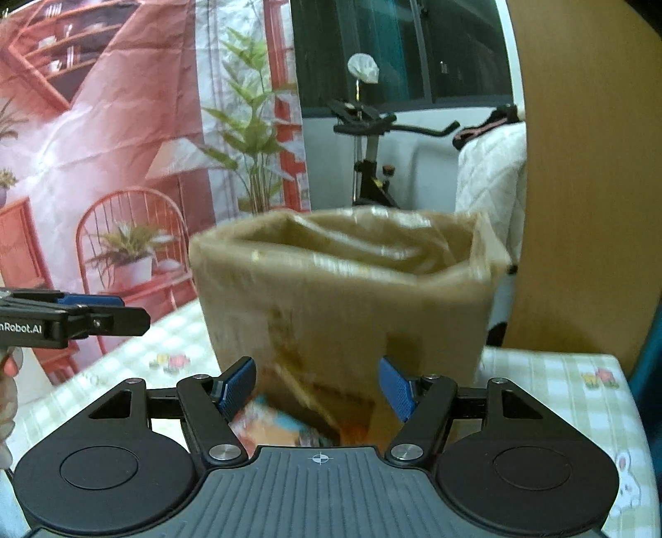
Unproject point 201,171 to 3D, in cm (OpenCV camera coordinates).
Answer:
(-41.3, -40.5, 94.9)

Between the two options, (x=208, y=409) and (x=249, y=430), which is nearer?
(x=208, y=409)

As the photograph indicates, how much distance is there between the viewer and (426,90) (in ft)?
4.03

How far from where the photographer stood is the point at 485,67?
3.031 ft

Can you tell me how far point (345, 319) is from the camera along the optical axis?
23.5cm

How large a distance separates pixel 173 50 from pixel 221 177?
0.52 meters

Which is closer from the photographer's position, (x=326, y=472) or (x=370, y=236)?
(x=326, y=472)

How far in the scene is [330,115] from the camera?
148.9cm

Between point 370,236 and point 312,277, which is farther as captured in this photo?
point 370,236

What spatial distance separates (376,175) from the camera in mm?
1246

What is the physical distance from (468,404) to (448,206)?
1.35m

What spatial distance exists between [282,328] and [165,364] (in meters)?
0.33

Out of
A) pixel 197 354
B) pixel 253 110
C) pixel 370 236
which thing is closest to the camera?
pixel 370 236

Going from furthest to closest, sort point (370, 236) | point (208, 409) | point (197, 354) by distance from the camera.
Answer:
point (197, 354) → point (370, 236) → point (208, 409)

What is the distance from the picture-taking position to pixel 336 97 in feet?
5.14

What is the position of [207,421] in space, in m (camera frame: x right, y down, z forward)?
(-0.028, 0.032, 0.068)

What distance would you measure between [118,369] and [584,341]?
884 millimetres

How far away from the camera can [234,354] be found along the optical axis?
13.14 inches

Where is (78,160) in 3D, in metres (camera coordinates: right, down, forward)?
(-0.774, -0.410, 0.695)

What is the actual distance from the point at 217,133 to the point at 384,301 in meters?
0.99

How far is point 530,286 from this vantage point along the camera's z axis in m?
0.52

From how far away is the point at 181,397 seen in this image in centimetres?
7.8

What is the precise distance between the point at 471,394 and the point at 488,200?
27.46 inches
